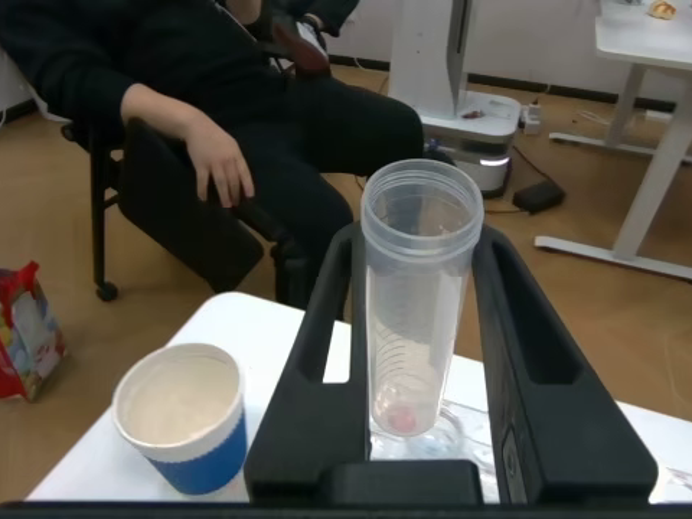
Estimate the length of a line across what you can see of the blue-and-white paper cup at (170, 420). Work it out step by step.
Physical span ≈ 7.1 cm
Edge pixels: (117, 425), (242, 414)
Apparent span = √((242 - 117)² + (425 - 414)²) = 125 px
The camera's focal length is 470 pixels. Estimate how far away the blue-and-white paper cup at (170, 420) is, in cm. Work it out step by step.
Distance from the camera = focal length · physical span / apparent span = 470 · 7.1 / 125 = 26.7 cm
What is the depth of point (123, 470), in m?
0.336
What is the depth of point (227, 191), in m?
0.860
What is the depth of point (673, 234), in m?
1.802
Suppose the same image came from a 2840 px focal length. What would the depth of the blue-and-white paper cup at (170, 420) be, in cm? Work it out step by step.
Distance from the camera = focal length · physical span / apparent span = 2840 · 7.1 / 125 = 161.3 cm
